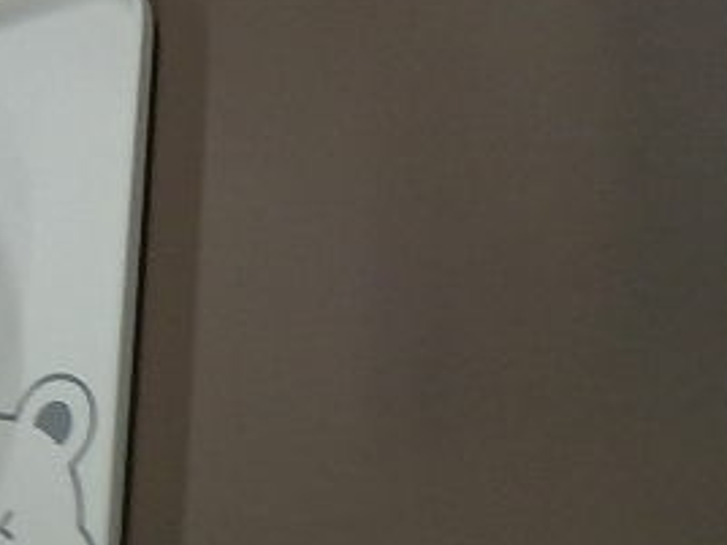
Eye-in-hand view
Would the spot at pixel (145, 202) be farther from the viewpoint than the spot at pixel (633, 402)?
yes

Quick check: how far is the spot at pixel (633, 402) from the spot at pixel (554, 242)? Reply in plain English.
About 2.1 inches, straight-line.

How far off is the spot at pixel (335, 231) from whoever took this picture? Reply in plain English.
Its depth is about 15.6 inches.

As seen in the photo, which lies farther from the camera: the spot at pixel (93, 245) or the spot at pixel (554, 242)? Reply in plain English.
It's the spot at pixel (93, 245).

